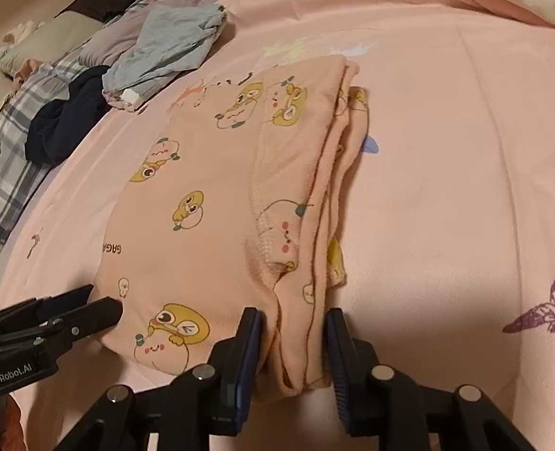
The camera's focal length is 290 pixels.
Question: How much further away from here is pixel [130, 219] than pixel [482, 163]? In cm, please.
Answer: 5.8

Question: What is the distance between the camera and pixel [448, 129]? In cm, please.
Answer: 14.6

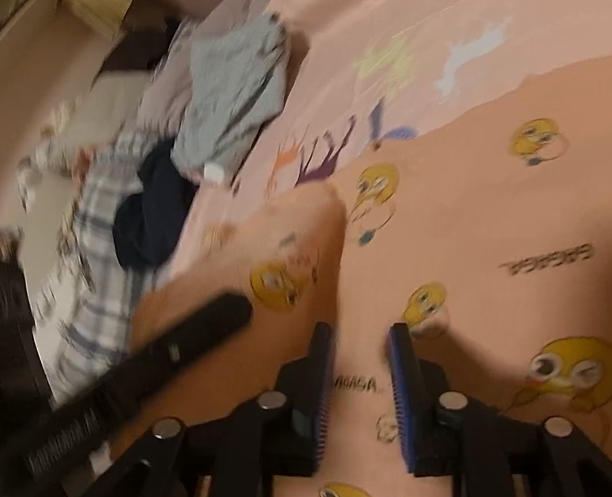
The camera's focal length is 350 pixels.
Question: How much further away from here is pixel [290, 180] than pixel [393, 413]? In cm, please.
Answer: 19.1

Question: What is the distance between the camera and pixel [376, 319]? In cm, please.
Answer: 16.6

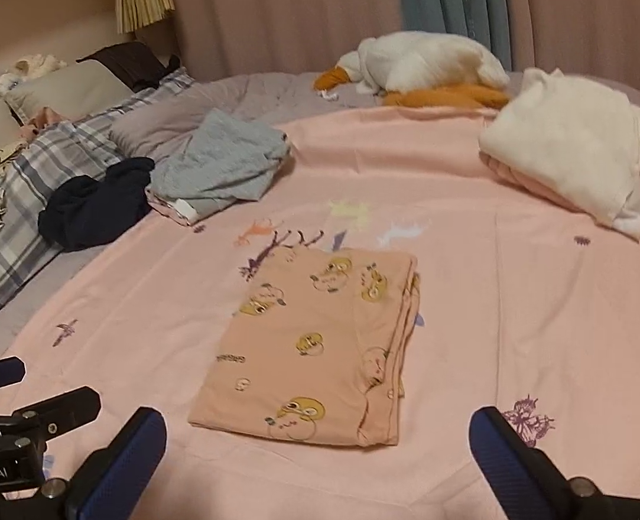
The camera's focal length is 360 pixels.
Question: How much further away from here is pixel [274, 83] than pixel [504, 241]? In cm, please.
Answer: 84.4

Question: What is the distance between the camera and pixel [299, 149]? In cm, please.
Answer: 71.3

